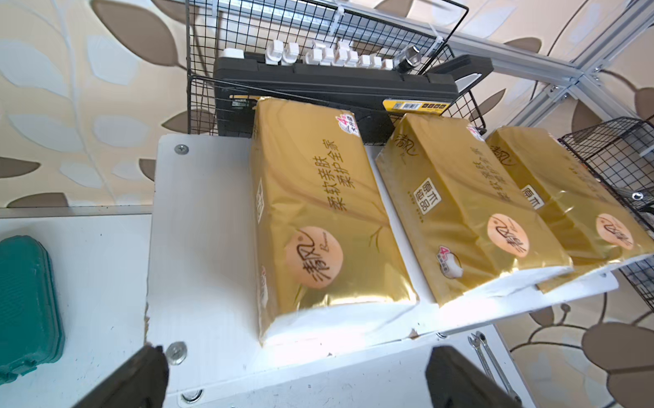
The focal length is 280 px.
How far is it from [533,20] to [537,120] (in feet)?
0.802

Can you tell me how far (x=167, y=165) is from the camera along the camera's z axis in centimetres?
22.4

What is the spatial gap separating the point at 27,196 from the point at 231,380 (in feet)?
1.911

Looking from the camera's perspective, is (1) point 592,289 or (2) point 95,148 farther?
(2) point 95,148

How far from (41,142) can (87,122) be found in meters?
0.084

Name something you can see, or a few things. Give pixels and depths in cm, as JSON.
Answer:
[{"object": "gold tissue box", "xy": [315, 213], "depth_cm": 16.1}]

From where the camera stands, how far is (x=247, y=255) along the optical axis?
209 mm

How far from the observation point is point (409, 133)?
275 millimetres

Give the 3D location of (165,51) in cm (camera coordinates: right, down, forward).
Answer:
(-21.4, -19.0, 34.4)

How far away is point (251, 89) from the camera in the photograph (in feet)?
0.767

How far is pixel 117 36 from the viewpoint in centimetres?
31.4

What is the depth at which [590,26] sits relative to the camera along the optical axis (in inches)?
21.25

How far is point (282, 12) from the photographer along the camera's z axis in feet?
1.143

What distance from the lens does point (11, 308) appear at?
339 millimetres

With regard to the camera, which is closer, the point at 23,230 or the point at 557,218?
the point at 557,218

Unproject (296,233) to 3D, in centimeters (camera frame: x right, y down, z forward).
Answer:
(-1.7, 1.5, 15.1)

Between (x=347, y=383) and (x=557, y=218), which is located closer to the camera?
(x=557, y=218)

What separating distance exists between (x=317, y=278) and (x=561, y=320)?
29.94 inches
